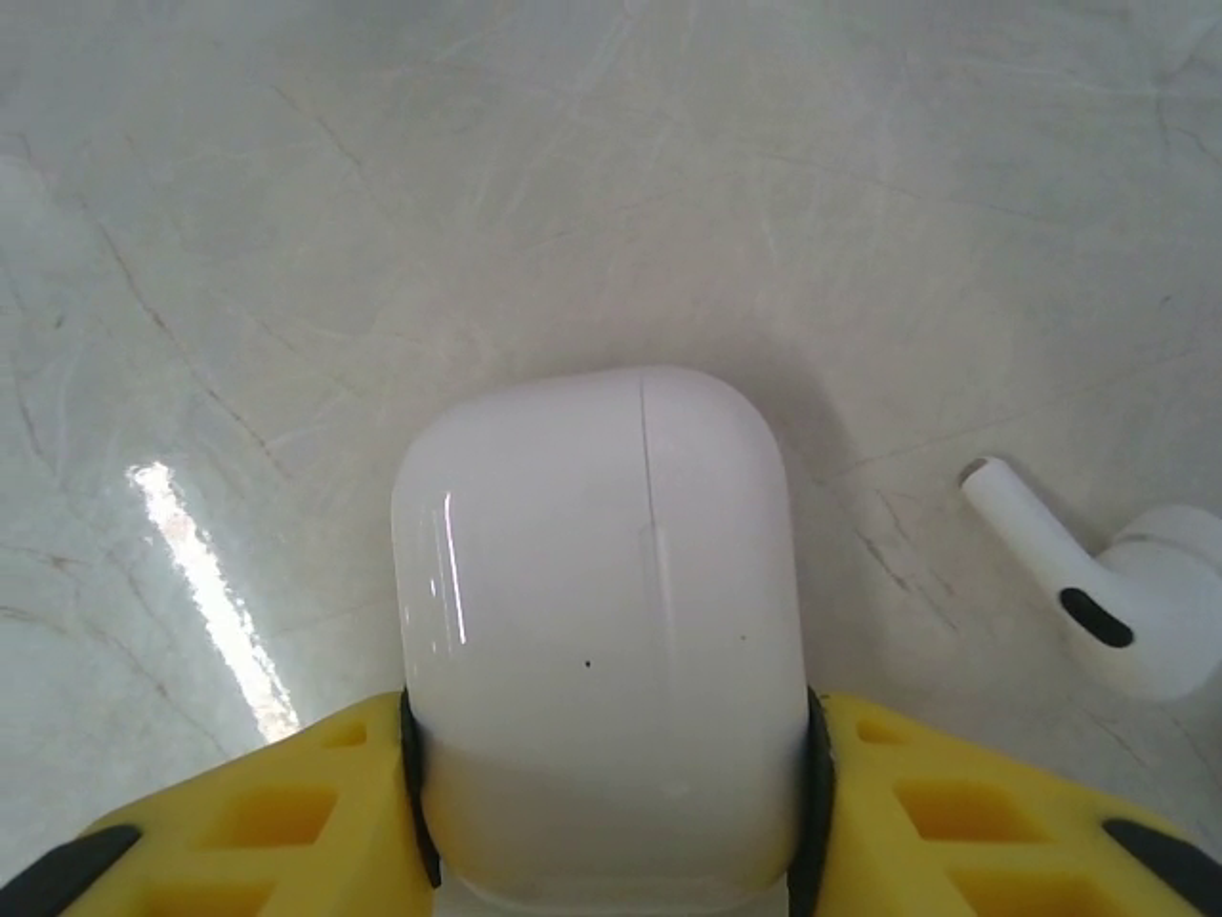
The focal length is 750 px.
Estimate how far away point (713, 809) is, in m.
0.074
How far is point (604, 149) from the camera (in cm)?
9.9
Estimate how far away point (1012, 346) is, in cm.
9.5
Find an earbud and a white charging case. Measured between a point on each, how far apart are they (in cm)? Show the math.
Earbud: at (1138, 606), depth: about 7.9 cm
White charging case: at (596, 543), depth: about 7.6 cm
Gap across the image: about 5.8 cm
Depth gap = 7.9 - 7.6 = 0.3 cm
Straight-line distance = sqrt(gap across the image^2 + depth gap^2) = sqrt(5.8^2 + 0.3^2) = 5.8 cm
